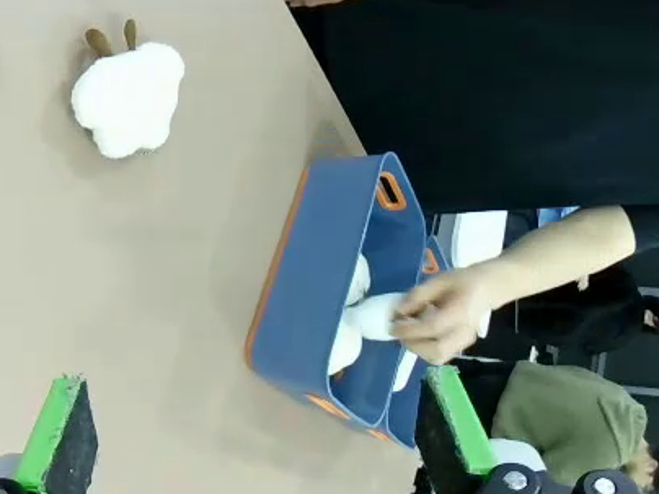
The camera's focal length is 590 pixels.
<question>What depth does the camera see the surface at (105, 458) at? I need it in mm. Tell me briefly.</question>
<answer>The camera is separated from the surface at (105, 458) by 409 millimeters.</answer>
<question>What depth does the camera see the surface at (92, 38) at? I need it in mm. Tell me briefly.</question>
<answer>The camera is separated from the surface at (92, 38) by 355 millimeters.</answer>
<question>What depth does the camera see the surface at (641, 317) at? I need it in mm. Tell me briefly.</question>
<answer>The camera is separated from the surface at (641, 317) by 2458 millimeters.</answer>
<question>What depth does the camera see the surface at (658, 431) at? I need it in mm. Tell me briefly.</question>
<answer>The camera is separated from the surface at (658, 431) by 3230 millimeters.</answer>
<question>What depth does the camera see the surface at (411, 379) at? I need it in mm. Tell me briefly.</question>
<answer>The camera is separated from the surface at (411, 379) by 899 millimeters.</answer>
